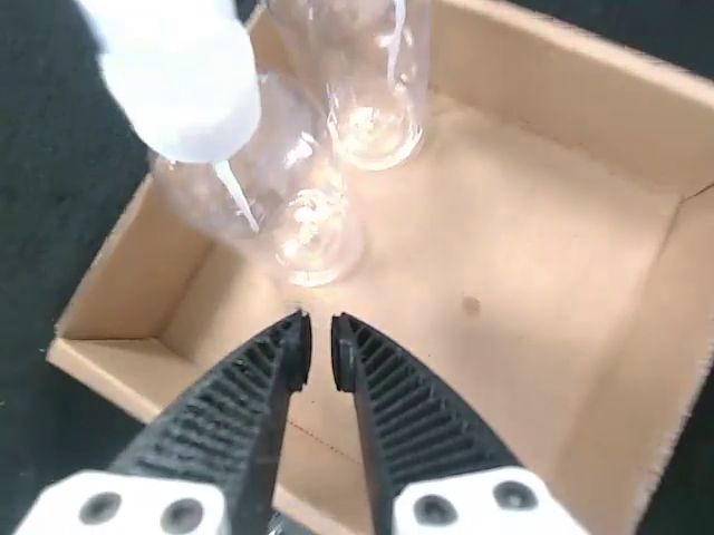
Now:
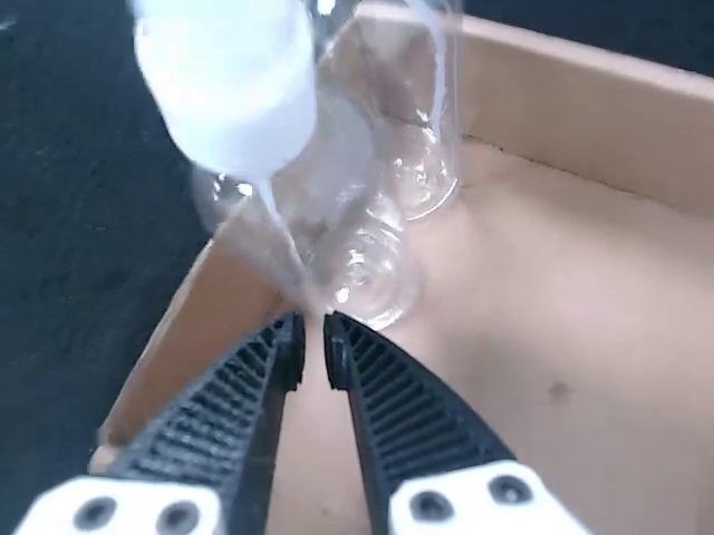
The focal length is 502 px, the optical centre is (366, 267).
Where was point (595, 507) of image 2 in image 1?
[479, 393]
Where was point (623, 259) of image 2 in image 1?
[520, 187]
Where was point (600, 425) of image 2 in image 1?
[489, 327]
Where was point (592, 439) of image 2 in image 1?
[481, 339]
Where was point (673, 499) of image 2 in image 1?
[541, 387]
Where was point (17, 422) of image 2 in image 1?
out of view
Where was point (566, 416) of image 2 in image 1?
[461, 320]
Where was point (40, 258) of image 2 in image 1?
out of view
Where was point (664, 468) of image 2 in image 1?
[536, 362]
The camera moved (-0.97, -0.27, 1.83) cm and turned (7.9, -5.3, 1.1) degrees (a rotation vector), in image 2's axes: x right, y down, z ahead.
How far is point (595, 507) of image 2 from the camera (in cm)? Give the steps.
In image 1: (479, 393)
Lens distortion: small
Without the rotation = (479, 393) rotated by (-7.9, 5.3, -1.1) degrees = (539, 471)
Disparity in x = 539 − 595 = -56 px
Pixels from centre = 539 − 366 = 173 px
Depth = (focal length × move right − pixels from centre × move ahead) ÷ disparity = (502 × (-0.97) − 173 × 1.83) ÷ (-56) = (-486.94 − 316.59) ÷ (-56) = -803.53 ÷ (-56) = 14.3 cm
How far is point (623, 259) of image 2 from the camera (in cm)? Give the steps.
In image 1: (520, 187)
Lens distortion: small
Without the rotation = (520, 187) rotated by (-7.9, 5.3, -1.1) degrees = (569, 252)
Disparity in x = 569 − 623 = -54 px
Pixels from centre = 569 − 366 = 203 px
Depth = (focal length × move right − pixels from centre × move ahead) ÷ disparity = (502 × (-0.97) − 203 × 1.83) ÷ (-54) = (-486.94 − 371.49) ÷ (-54) = -858.43 ÷ (-54) = 15.9 cm
